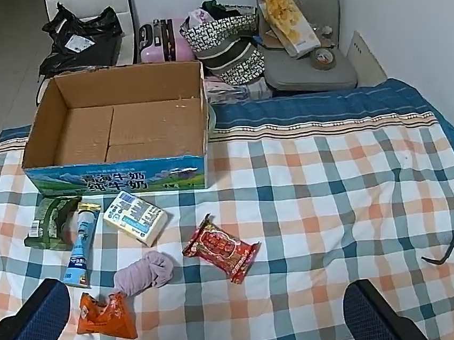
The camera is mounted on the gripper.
Suppose the dark clip and the blue tube swapped spots. In the image, which side of the dark clip would the blue tube then be on: right or left?
Right

If only the left half of the picture were kept, would the blue tube be cropped out?
No

If the robot turns its camera a little to the left, does the rolled lilac cloth at pixel <146, 274> move toward the middle of the view?
Yes

Wiping the photo from its left edge toward its right edge, which gets reached sooner, the red packet at pixel <220, 248> or the dark clip?
The red packet

